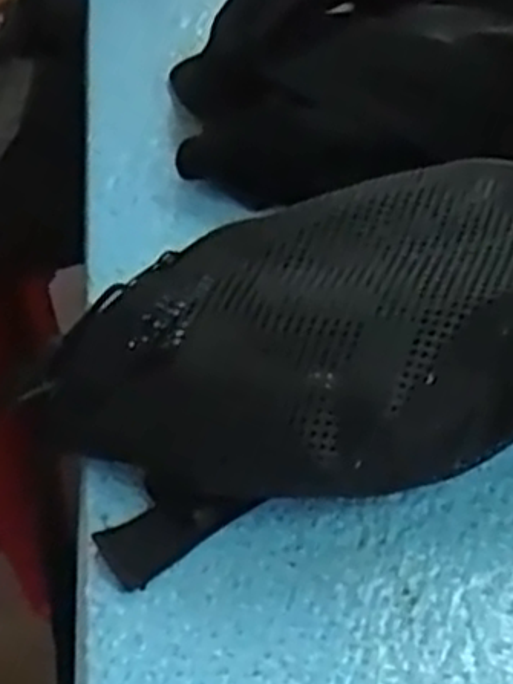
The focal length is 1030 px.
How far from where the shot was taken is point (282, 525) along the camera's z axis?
0.38 m

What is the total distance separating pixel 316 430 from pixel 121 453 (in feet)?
0.28

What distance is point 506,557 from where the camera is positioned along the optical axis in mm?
370

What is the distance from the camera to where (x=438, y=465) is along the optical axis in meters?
0.36

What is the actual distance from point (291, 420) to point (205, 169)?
246 millimetres

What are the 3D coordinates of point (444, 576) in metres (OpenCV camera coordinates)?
(0.067, 0.084, 0.364)

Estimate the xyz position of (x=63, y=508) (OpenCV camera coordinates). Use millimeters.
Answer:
(-174, 151, 952)

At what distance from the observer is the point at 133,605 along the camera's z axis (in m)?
0.35

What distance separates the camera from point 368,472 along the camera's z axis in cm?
34.7

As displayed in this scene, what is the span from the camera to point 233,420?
13.81 inches

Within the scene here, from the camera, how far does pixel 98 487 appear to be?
0.40 m

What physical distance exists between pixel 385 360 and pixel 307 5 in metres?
0.30

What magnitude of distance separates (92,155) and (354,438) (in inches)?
11.78

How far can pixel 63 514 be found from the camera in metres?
0.95

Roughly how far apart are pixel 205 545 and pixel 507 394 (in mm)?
120

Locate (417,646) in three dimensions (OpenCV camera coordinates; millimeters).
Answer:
(54, 102, 343)

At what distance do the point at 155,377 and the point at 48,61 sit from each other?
574 mm

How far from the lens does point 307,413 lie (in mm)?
342
